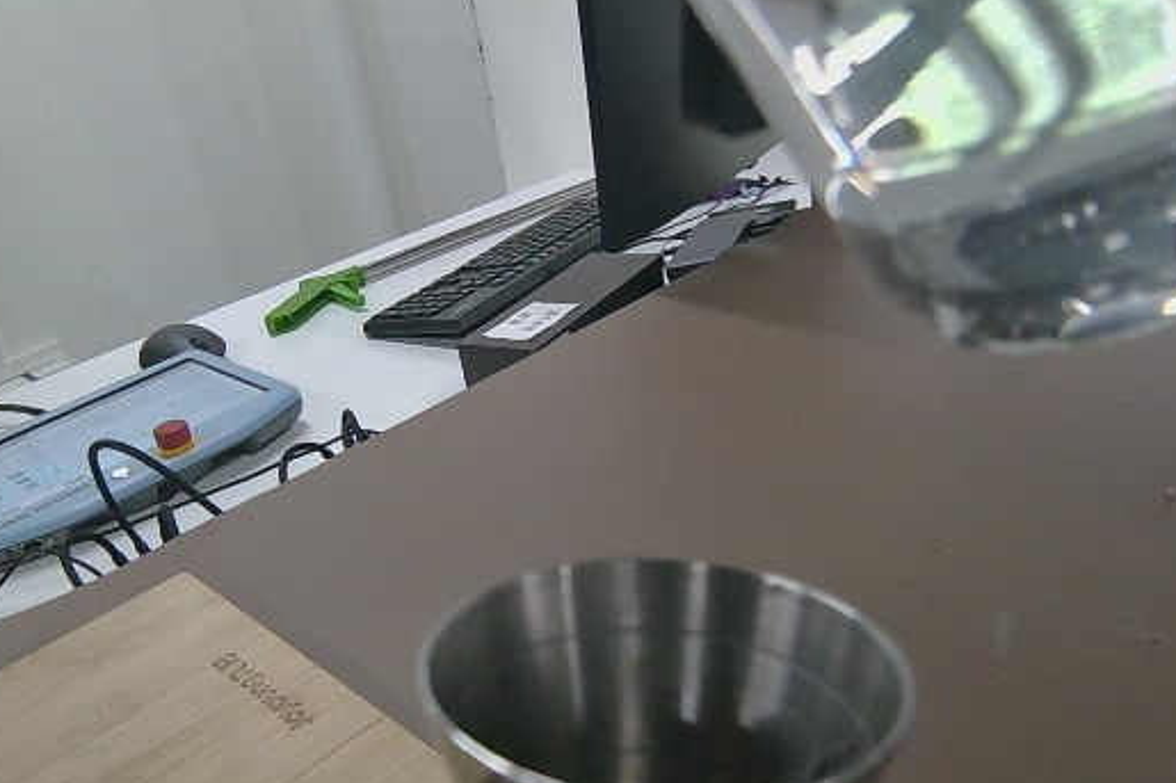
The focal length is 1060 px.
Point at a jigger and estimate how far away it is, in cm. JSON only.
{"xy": [670, 736], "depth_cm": 16.6}
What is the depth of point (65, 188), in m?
2.35
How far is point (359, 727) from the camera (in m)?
0.40
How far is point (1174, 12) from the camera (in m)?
0.09
